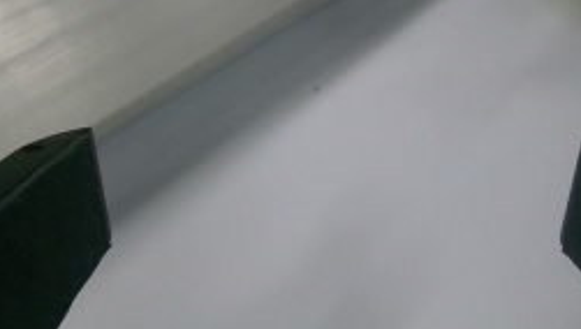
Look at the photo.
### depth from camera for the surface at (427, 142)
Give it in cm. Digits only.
23.8

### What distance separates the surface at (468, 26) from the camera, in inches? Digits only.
11.6

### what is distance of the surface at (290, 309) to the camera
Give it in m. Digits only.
0.187

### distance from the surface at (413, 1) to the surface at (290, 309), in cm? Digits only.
21.2

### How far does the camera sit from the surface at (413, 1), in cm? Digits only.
31.0

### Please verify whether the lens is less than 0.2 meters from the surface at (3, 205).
yes

